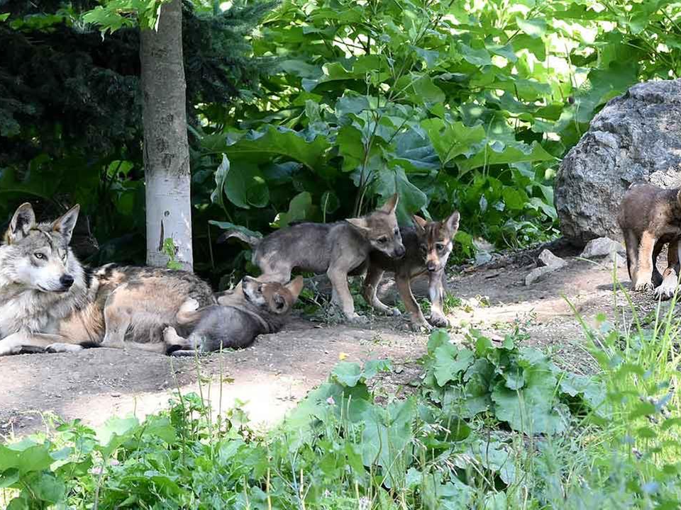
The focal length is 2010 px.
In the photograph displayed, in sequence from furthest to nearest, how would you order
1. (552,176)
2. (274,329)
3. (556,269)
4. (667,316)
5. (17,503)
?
(552,176) > (556,269) > (274,329) > (667,316) > (17,503)

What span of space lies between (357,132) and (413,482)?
9.34 metres

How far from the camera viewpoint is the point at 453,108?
71.4 feet

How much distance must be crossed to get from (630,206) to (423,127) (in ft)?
13.5

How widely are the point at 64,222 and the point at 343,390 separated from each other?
536 centimetres

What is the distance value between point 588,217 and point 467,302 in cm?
207

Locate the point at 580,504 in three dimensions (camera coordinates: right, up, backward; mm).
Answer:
(719, -749, -6018)

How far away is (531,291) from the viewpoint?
16.7 m

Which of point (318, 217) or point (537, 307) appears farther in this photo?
point (318, 217)

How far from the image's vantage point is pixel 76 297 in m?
14.5

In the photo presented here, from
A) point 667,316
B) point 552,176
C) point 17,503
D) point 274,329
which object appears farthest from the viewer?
point 552,176

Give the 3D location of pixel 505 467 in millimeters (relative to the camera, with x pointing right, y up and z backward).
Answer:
(716, -926, -8729)

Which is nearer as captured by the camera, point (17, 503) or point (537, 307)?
point (17, 503)

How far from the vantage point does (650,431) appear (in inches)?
239

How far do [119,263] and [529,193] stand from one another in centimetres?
569

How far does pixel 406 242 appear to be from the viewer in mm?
16633

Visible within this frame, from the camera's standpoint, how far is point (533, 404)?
9935 mm

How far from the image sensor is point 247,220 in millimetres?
18944

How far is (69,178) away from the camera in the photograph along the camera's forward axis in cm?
1903

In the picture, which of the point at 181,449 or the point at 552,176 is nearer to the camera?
the point at 181,449

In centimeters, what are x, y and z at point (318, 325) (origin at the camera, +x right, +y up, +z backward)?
(-17, -54, -1538)

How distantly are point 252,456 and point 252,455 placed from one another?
24 millimetres

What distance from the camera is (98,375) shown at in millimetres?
11798
